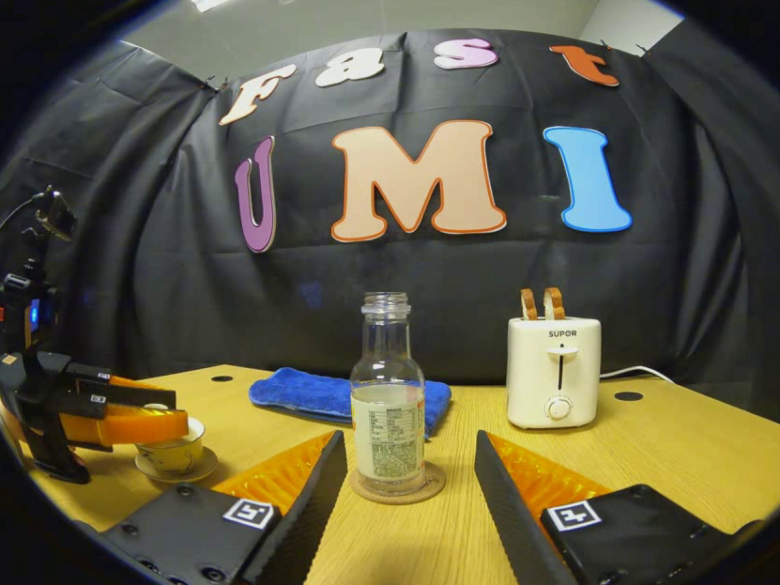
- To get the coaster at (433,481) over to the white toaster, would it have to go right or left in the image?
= right
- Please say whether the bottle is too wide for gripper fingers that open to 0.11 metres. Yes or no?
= No
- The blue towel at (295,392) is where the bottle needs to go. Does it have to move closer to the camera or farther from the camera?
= farther
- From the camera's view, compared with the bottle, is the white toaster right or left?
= right
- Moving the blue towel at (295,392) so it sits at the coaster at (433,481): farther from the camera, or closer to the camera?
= closer
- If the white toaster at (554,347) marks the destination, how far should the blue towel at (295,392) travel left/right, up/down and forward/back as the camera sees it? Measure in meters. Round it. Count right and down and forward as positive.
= [0.37, -0.10, -0.09]
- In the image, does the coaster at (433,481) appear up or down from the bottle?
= down
